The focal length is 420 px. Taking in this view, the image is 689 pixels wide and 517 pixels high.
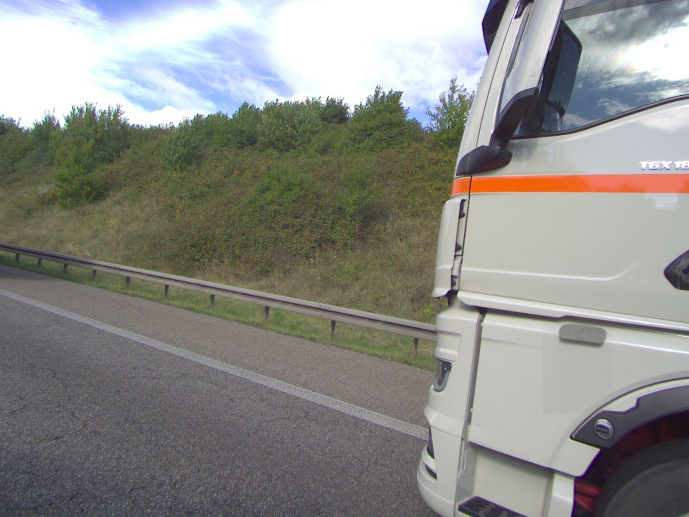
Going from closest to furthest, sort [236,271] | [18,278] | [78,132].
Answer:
[18,278], [236,271], [78,132]

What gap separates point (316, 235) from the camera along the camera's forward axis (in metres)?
16.7

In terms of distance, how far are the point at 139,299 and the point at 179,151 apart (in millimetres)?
21337

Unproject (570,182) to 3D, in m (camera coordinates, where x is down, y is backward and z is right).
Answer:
(-0.35, -2.02, 1.07)

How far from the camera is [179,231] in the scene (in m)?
19.6

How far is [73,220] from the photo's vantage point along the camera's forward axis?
2747cm

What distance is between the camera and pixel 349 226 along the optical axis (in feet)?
55.3

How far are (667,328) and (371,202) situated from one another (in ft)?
57.3

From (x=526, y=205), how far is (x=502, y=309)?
51 cm

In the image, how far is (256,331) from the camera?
887 centimetres

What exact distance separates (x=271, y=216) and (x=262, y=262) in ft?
9.26

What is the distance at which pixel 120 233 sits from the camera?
23.6 meters

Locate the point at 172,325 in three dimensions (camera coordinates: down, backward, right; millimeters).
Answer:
(1273, -8378, -3414)

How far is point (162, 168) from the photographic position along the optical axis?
32.9 metres

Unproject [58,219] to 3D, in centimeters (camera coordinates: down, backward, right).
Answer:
(-248, -2791, -1872)

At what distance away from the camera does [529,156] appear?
7.00ft

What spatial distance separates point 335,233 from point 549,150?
15.1 meters

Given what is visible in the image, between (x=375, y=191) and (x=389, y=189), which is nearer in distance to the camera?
(x=375, y=191)

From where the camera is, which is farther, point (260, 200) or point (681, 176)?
point (260, 200)

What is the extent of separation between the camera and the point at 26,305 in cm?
840

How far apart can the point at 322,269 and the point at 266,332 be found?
686cm

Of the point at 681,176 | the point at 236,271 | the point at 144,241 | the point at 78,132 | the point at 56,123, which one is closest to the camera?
the point at 681,176

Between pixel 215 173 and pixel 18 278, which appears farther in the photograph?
pixel 215 173
